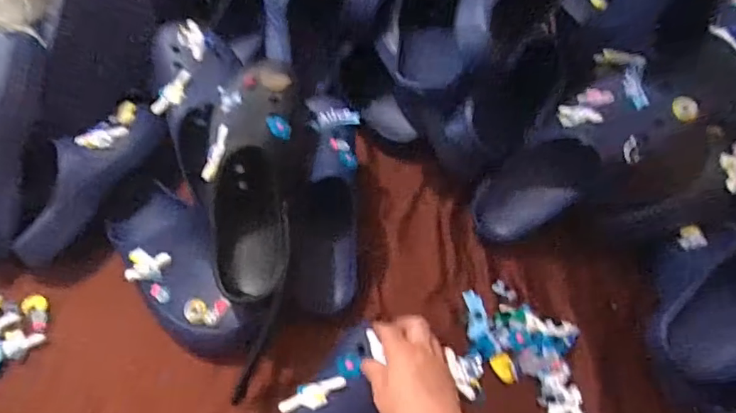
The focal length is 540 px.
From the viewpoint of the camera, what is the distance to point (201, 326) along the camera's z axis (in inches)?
22.86

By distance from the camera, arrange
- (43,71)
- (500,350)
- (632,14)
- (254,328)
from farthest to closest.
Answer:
1. (632,14)
2. (43,71)
3. (500,350)
4. (254,328)

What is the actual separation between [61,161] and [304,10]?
14.30 inches

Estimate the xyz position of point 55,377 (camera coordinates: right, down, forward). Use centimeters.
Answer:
(-34.1, 18.7, 58.6)

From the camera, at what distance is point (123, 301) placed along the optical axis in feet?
2.106

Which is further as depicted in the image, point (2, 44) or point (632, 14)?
point (632, 14)

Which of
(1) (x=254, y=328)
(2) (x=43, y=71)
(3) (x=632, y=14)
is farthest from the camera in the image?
(3) (x=632, y=14)

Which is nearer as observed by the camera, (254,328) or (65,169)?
(254,328)

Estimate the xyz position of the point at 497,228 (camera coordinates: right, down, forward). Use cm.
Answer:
(16.4, 2.8, 68.1)

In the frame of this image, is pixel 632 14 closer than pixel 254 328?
No

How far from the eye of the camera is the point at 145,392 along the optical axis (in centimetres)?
57.8

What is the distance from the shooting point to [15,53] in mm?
645

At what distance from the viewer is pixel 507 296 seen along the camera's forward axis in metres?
0.658

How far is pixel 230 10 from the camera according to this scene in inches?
31.09

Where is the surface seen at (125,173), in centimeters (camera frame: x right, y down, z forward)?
(-30.3, -4.1, 67.1)

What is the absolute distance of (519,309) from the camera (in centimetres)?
64.3

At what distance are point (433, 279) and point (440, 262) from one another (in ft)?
0.091

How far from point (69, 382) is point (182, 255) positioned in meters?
0.180

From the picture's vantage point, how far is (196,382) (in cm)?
58.3

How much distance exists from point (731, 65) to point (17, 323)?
2.996ft

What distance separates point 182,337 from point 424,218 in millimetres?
341

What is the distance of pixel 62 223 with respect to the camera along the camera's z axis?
63.4 cm

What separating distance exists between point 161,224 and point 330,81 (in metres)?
0.310
